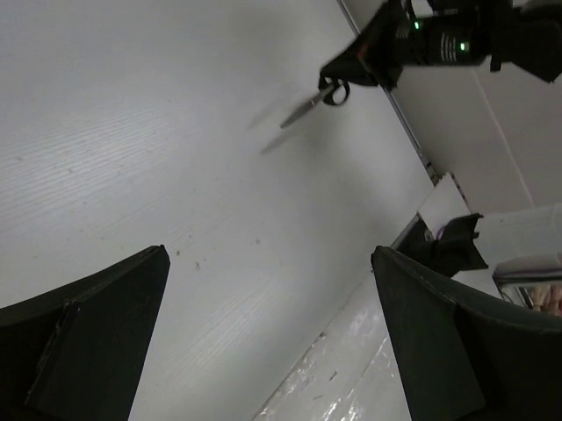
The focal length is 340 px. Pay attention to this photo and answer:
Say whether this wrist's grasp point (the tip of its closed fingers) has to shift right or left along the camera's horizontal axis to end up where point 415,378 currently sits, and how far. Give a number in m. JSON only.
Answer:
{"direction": "right", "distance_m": 0.046}

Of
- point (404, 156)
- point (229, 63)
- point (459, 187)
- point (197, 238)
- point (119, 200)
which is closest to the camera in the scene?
point (119, 200)

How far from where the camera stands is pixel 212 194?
42.6 centimetres

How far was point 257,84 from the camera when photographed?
511mm

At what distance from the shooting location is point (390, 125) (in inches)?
27.93

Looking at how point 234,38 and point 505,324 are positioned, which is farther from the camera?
point 234,38

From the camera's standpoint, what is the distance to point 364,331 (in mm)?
531

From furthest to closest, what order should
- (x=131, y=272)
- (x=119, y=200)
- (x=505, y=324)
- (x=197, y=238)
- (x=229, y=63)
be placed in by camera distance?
(x=229, y=63) → (x=197, y=238) → (x=119, y=200) → (x=131, y=272) → (x=505, y=324)

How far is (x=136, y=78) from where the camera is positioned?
39.8cm

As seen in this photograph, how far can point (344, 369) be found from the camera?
1.611 ft

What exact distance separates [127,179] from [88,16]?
191 millimetres

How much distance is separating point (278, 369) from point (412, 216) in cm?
41.5

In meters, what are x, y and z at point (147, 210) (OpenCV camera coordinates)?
(-0.148, -0.005, 0.372)

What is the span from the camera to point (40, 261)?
0.30 metres

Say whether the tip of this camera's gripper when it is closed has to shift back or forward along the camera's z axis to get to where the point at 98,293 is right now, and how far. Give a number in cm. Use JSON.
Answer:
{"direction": "back", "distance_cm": 5.5}

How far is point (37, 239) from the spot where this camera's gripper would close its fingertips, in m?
0.27

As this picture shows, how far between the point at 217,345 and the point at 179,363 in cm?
4.6

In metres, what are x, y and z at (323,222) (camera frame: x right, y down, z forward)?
(0.062, 0.010, 0.532)

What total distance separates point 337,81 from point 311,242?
0.775ft

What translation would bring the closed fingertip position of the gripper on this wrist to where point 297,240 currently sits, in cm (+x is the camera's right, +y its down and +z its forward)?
(2.5, 2.0, 34.2)

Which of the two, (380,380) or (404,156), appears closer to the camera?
(380,380)

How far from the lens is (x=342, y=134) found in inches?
23.84

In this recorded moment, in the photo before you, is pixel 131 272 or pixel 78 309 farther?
pixel 131 272

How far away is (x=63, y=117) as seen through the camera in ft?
1.12

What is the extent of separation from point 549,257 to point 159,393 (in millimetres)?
846

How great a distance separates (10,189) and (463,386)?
0.37 m

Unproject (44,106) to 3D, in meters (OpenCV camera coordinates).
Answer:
(-0.235, -0.107, 0.334)
